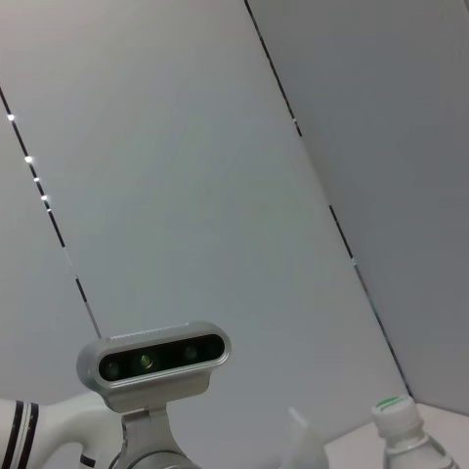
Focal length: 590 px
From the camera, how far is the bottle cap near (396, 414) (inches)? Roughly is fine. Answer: The z-distance from the camera to the bottle cap near (396, 414) is 16 in.
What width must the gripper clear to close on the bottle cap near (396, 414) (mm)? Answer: A grasp on the bottle cap near (396, 414) requires a jaw opening of about 29 mm.
